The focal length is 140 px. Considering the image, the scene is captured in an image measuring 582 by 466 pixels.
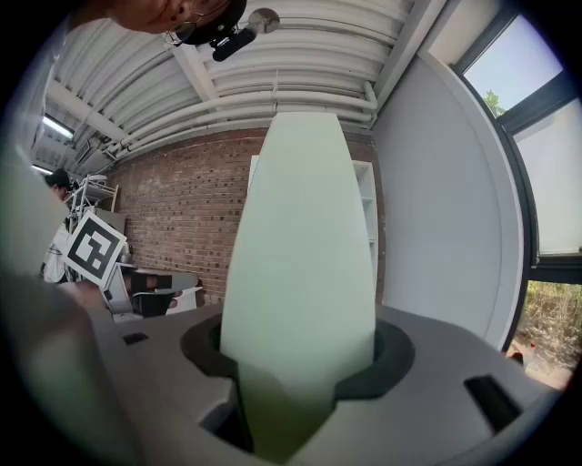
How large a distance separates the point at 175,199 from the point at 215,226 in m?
0.687

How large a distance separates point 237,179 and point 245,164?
196 mm

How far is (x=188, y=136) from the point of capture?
138.8 centimetres

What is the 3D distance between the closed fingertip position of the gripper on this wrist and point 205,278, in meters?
1.524

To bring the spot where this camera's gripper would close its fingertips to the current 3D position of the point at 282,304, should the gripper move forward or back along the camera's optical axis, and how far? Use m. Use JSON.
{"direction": "back", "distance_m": 0.051}

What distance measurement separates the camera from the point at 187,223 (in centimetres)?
130.3

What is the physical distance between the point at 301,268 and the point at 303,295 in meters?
0.012

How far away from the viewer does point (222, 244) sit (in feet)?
4.222

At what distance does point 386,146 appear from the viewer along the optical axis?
1216mm

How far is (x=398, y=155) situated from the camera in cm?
106.7

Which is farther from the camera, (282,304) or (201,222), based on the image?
(201,222)

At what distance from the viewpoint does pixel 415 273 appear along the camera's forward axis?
925mm

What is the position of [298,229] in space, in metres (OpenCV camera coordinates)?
(0.003, -0.001, 0.069)

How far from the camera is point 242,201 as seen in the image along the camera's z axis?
132.2cm

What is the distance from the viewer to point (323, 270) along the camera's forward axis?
60 mm

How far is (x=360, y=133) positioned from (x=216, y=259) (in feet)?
7.314

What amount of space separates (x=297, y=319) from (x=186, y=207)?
5.808 ft

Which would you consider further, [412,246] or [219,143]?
[219,143]

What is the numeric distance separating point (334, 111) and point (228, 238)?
1.673m

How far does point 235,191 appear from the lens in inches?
52.39

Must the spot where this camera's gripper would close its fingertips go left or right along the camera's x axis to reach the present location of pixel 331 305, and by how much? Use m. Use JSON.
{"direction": "right", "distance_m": 0.023}

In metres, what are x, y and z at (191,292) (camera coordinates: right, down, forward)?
(-0.970, 0.575, 1.075)

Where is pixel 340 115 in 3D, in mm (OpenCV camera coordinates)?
(482, -1199, 1124)

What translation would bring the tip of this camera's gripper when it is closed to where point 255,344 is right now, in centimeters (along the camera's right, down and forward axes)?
(-0.9, -0.5, -5.8)

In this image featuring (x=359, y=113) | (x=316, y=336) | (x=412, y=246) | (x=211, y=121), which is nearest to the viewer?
(x=316, y=336)

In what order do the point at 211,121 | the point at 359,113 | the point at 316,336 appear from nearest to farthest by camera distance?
the point at 316,336, the point at 359,113, the point at 211,121

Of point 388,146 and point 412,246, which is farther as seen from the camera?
point 388,146
